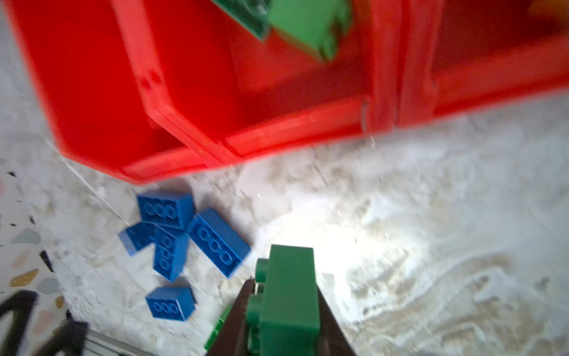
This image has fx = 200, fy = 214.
Which is farther from the spot the photo was taken from, pixel column 101, row 259 or pixel column 491, row 162?
pixel column 101, row 259
Which is farther from the spot the photo was taken from, the small green brick at column 291, row 286 or pixel column 251, row 272?
pixel column 251, row 272
Which is farther from the spot the photo was taken from, pixel column 289, row 324 or pixel column 482, row 303?
pixel column 482, row 303
Which is farther from the spot the photo was taken from, pixel column 144, row 11 or pixel column 198, row 27?
pixel column 198, row 27
